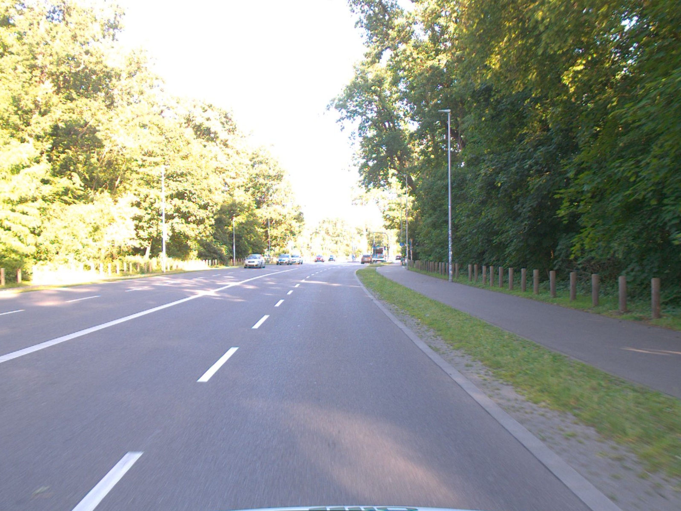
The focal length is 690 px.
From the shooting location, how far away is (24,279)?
35.8 m

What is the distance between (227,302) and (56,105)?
998 inches

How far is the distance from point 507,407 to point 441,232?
119 ft

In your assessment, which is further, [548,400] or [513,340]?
[513,340]

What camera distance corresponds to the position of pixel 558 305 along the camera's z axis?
20.1m

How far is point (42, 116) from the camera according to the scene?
47.7 m

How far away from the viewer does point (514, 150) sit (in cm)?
2618

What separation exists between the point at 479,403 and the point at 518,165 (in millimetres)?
18047

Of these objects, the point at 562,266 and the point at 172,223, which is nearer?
the point at 562,266

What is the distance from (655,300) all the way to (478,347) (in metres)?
5.66

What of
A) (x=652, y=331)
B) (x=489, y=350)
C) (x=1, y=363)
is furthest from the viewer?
(x=652, y=331)

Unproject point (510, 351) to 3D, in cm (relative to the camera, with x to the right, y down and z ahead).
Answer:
(266, 143, 1081)

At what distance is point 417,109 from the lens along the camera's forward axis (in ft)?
159

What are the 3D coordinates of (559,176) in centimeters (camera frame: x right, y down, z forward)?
(718, -246, 2266)

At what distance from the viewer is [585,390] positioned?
750cm

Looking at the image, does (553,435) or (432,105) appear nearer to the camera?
(553,435)

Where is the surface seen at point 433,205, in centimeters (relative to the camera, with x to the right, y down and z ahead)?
(605, -313, 4495)

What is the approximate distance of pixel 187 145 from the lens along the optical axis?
6314cm

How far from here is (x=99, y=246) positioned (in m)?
43.5

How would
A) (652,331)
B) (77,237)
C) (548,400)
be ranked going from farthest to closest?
(77,237)
(652,331)
(548,400)

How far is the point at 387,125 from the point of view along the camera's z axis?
227 feet

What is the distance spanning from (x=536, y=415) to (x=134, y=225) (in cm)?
5709

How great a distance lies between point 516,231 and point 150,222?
140 ft
